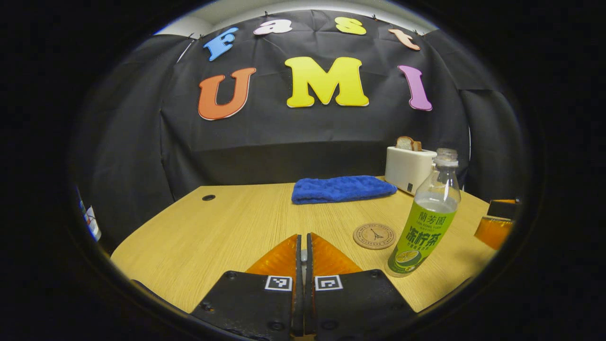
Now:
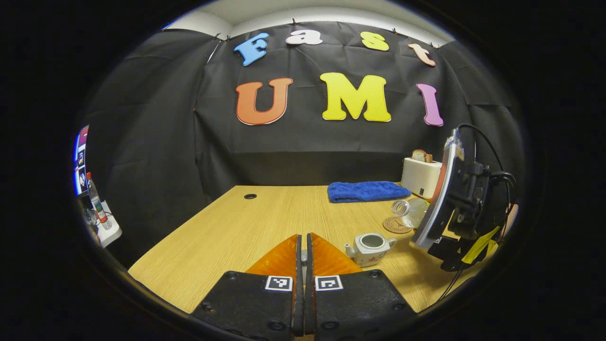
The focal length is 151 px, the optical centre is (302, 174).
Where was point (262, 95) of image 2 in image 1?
[224, 88]
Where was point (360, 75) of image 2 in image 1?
[332, 57]
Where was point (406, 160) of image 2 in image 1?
[390, 149]
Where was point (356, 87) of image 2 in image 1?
[326, 70]
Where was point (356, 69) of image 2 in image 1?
[327, 53]
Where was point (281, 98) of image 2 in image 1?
[242, 88]
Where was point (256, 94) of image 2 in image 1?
[218, 87]
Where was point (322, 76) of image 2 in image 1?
[287, 62]
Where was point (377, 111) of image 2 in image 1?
[351, 94]
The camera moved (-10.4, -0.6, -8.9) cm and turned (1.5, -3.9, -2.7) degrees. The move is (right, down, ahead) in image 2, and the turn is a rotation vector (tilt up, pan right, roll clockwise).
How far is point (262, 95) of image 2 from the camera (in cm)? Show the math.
Match in image 1: (224, 88)
Lens distortion: too large to triangulate
Depth by eye: about 65.5 cm
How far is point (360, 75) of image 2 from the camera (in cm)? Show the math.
Match in image 1: (332, 57)
Lens distortion: too large to triangulate
Depth by eye: about 57.8 cm
